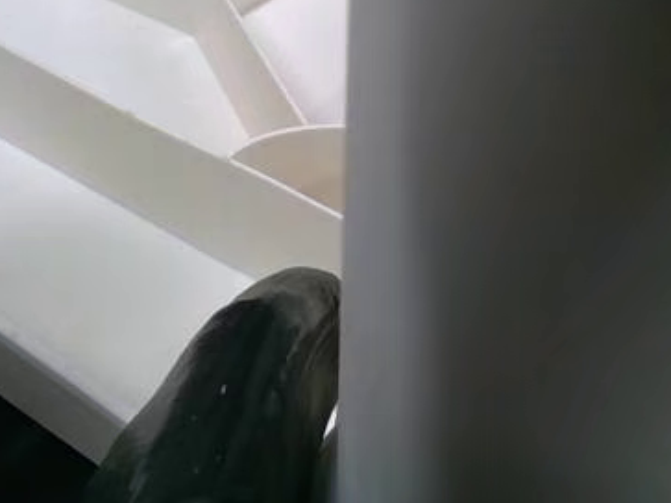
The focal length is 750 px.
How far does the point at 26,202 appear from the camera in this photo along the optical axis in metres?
0.168

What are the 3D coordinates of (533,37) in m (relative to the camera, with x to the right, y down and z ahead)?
(0.012, -0.013, 0.045)

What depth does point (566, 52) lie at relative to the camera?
0.045 metres

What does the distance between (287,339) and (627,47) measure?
0.041 meters

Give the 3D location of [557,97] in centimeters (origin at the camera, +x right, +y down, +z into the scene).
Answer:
(1.4, -1.0, 4.6)

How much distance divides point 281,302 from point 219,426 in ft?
0.057

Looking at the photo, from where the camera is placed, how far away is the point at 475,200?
5.2 cm

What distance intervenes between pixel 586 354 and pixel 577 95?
0.020 metres

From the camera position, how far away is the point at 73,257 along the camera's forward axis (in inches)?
6.20

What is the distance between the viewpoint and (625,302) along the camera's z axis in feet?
0.171

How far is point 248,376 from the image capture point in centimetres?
6.6

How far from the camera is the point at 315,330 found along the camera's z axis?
7.4 cm

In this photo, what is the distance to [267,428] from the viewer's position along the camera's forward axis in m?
0.062

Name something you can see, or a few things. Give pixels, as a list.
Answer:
- white tabletop (52, 56)

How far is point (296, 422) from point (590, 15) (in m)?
0.040
